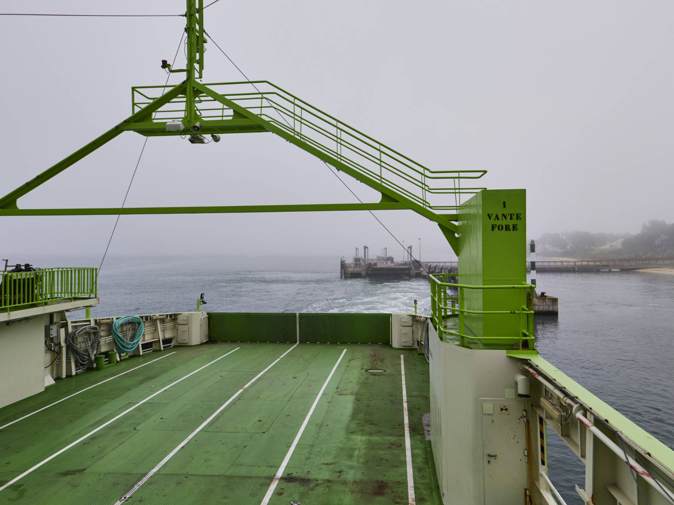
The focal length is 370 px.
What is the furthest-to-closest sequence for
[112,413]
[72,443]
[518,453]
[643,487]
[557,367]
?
[557,367] → [112,413] → [72,443] → [518,453] → [643,487]

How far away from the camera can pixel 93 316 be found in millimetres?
49000

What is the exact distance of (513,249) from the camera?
18.5 ft

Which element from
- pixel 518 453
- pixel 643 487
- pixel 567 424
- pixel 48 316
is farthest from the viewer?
pixel 48 316

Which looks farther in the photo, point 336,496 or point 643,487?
point 336,496

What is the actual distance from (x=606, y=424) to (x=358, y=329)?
13.5 meters

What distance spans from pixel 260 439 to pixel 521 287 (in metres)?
6.23

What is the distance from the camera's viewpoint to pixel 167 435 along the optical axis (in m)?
8.35

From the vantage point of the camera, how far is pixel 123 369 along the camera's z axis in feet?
44.1

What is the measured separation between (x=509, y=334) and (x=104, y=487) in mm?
7215

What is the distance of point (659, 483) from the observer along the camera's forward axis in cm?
297

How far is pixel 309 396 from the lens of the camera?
10672mm

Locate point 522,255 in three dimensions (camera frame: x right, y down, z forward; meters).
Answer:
(2.87, 0.05, 5.79)

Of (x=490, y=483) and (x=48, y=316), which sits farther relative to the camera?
(x=48, y=316)

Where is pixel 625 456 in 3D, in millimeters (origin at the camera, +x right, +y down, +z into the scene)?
(2453, 1736, 3176)

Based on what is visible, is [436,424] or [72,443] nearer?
[436,424]

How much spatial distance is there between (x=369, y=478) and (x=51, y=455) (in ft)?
21.0

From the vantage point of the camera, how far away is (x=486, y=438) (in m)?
5.41

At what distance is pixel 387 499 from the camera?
607 cm

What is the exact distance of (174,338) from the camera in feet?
55.7

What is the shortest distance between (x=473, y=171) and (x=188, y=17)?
9.00 metres

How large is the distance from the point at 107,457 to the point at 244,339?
396 inches

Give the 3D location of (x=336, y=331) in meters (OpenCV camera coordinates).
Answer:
(-0.04, 3.59, 16.95)
